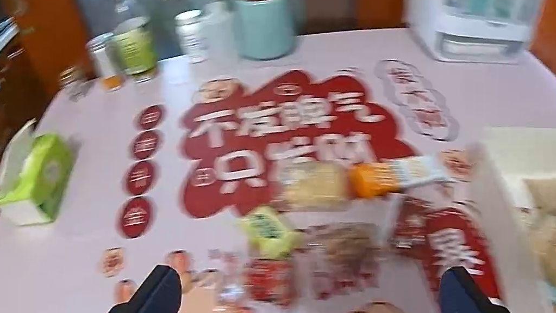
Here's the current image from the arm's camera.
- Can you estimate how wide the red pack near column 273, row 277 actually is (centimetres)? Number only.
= 5.1
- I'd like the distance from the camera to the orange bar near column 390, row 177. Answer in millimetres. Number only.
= 399
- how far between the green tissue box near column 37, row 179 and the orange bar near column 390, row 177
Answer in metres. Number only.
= 0.484
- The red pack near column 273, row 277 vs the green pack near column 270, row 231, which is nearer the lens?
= red pack
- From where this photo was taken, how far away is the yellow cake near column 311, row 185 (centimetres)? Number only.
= 38.3
